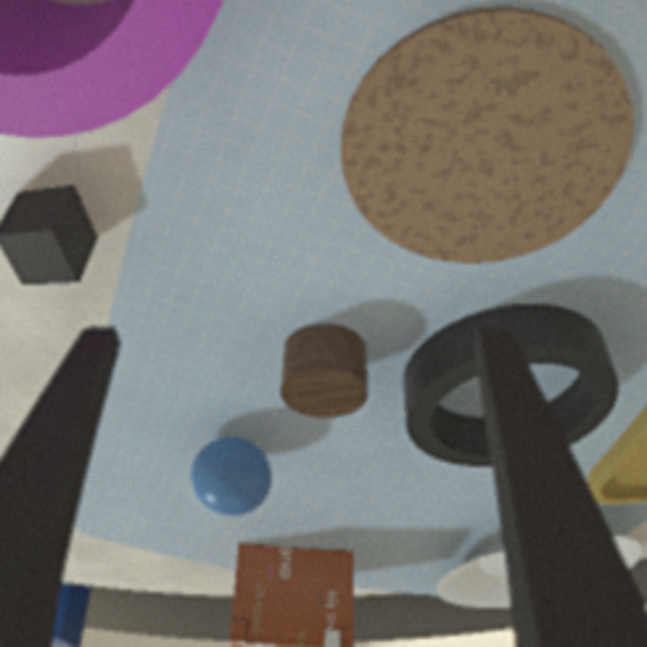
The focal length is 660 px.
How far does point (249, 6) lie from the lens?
6.85 inches

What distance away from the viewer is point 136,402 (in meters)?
0.331

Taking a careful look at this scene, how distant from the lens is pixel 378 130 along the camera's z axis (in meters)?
0.201

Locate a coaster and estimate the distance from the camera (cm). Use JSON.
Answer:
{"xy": [487, 136], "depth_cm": 20.1}

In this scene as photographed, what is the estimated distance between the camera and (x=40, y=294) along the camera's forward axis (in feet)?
0.898

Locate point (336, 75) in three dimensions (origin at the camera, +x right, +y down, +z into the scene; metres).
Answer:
(0.004, -0.076, 0.191)

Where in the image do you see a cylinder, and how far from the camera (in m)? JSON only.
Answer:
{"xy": [323, 371], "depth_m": 0.263}

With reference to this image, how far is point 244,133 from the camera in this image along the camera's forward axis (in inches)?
8.19

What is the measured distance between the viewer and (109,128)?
8.20 inches

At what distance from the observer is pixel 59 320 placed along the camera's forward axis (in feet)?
0.939

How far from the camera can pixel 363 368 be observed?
27.3 cm

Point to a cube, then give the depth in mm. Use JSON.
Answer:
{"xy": [46, 236], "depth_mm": 212}
